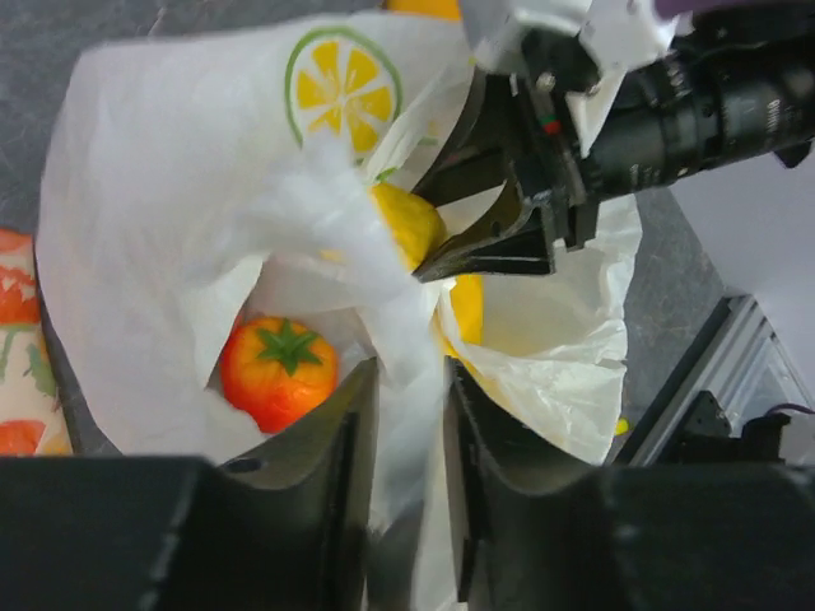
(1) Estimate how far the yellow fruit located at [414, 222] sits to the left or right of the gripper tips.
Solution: right: 0.2cm
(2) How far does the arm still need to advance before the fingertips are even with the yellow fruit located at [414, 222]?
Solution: 13.3cm
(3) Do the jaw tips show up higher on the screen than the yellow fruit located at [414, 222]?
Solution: no
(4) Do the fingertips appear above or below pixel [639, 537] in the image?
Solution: above
